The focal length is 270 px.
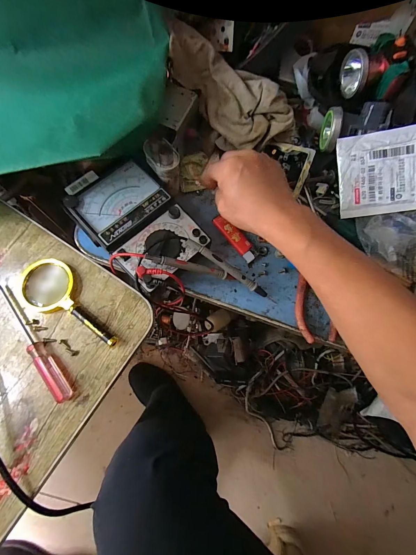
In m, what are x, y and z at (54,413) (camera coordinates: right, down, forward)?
(-0.178, 0.159, 0.314)

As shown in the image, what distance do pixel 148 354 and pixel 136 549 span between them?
53.3cm

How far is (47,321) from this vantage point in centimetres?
34.2

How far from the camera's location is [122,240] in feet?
1.115

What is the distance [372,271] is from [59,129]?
1.174 feet

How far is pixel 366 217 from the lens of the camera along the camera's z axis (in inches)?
14.94

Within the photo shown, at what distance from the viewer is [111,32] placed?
13.65 inches

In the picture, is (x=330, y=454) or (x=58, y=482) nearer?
(x=58, y=482)

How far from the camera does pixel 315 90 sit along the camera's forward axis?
39.4cm

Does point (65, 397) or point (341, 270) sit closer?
point (341, 270)

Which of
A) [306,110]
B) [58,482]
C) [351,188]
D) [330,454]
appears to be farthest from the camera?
[330,454]

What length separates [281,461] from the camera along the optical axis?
2.415ft

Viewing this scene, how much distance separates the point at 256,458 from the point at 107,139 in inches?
31.60

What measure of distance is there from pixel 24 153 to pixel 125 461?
34.9 centimetres

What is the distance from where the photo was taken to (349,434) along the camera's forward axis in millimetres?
749

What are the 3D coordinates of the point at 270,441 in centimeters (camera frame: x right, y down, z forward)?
(17.2, 44.7, 73.9)

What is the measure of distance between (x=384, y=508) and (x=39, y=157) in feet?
3.455

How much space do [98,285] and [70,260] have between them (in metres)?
0.053

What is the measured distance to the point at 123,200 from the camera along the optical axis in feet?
1.172

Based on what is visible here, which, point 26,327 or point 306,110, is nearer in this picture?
point 26,327

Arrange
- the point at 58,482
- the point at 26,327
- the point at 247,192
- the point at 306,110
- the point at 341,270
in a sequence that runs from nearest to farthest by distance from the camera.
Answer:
the point at 341,270 < the point at 247,192 < the point at 26,327 < the point at 306,110 < the point at 58,482

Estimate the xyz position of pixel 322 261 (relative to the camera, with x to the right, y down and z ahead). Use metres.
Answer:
(0.115, -0.016, 0.272)

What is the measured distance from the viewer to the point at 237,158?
0.307 m
